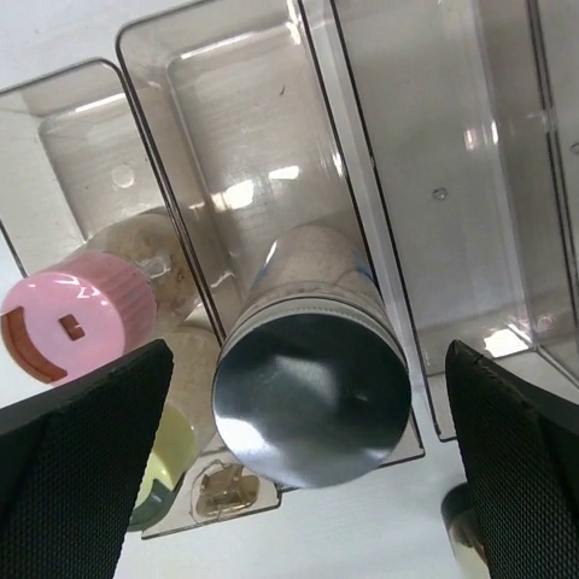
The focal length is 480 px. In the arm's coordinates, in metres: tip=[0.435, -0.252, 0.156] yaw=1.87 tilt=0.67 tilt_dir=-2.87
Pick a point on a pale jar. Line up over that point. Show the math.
Pale jar: at (313, 392)
Spot straight below the gripper: (305, 346)
Gap right in the picture ≈ 0.002 m
Gap up in the picture ≈ -0.006 m
Picture right, in the arm's axes = (cos(yaw), sin(yaw)) = (cos(1.87), sin(1.87)) = (-0.295, 0.956)
Picture up, in the arm's axes = (-sin(yaw), cos(yaw)) = (-0.956, -0.295)
Move = gap right × picture right + gap up × picture up = 0.002 × (-0.295, 0.956) + (-0.006) × (-0.956, -0.295) = (0.005, 0.004) m
Goal = tip + move = (0.435, -0.252) + (0.005, 0.004) = (0.440, -0.248) m
Distance to move = √(0.005² + 0.004²) = 0.006 m
Already lined up (within 0.02 m)? 0.006 < 0.02, so yes
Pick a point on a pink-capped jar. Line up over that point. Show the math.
Pink-capped jar: at (77, 326)
Spot straight below the gripper: (305, 346)
Gap right in the picture ≈ -0.083 m
Gap up in the picture ≈ -0.001 m
Picture right, in the arm's axes = (cos(yaw), sin(yaw)) = (cos(1.87), sin(1.87)) = (-0.295, 0.956)
Picture up, in the arm's axes = (-sin(yaw), cos(yaw)) = (-0.956, -0.295)
Move = gap right × picture right + gap up × picture up = -0.083 × (-0.295, 0.956) + (-0.001) × (-0.956, -0.295) = (0.025, -0.079) m
Goal = tip + move = (0.435, -0.252) + (0.025, -0.079) = (0.460, -0.331) m
Distance to move = √(0.025² + (-0.079)²) = 0.083 m
Already lined up (within 0.02 m)? 0.083 ≥ 0.02, so no
